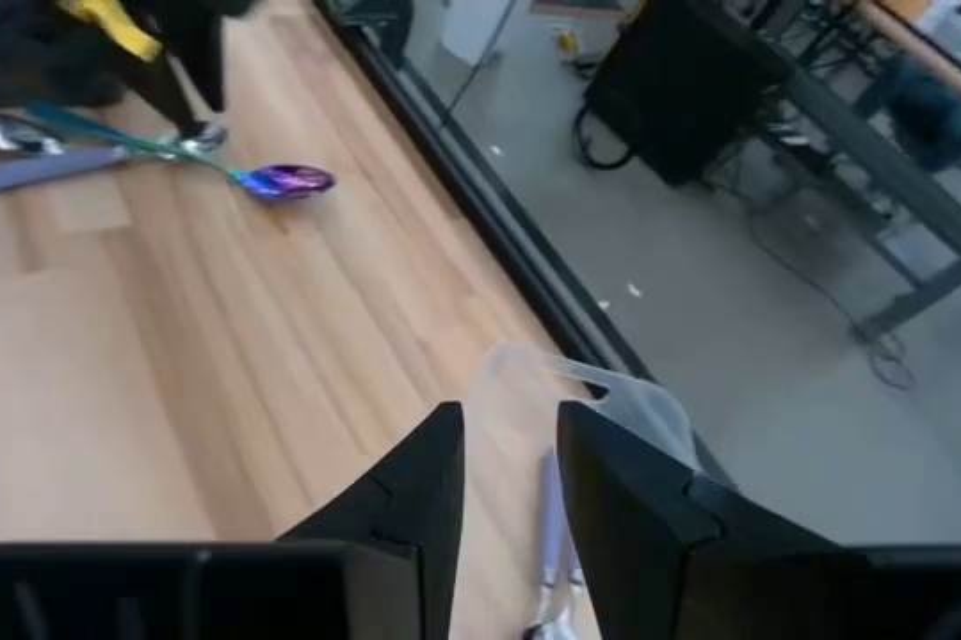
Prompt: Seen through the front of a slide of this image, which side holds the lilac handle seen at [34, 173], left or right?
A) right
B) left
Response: B) left

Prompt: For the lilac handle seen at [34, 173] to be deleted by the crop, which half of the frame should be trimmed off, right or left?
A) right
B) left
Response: B) left

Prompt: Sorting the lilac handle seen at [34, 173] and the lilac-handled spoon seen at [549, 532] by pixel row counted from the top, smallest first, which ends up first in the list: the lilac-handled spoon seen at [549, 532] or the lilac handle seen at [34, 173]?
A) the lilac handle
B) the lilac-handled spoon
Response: A) the lilac handle

